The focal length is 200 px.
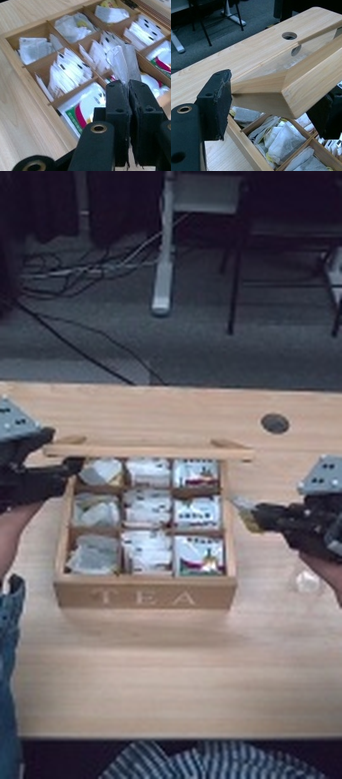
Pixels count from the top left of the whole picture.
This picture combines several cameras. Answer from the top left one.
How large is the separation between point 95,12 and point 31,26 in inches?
4.32

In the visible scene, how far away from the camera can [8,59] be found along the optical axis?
0.275m

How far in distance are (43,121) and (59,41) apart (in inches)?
4.81

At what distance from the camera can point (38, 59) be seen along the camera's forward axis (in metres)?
0.267

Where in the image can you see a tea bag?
(124, 64)

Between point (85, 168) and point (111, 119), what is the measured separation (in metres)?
0.027

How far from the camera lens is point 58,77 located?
0.257 meters

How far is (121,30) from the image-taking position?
31.3 centimetres

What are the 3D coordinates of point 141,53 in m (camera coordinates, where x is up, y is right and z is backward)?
(0.046, 0.081, -0.272)

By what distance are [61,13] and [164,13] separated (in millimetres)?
162

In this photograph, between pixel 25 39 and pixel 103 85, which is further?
pixel 25 39

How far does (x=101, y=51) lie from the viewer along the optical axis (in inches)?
10.94

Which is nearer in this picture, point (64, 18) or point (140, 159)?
point (140, 159)

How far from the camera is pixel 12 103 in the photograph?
0.318 meters

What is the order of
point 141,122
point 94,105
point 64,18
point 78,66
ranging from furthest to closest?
point 64,18 > point 78,66 > point 94,105 > point 141,122

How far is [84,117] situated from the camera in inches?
8.84

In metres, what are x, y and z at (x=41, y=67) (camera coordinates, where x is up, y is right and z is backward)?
(0.025, -0.059, -0.271)

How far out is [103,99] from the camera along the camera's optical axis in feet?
0.765
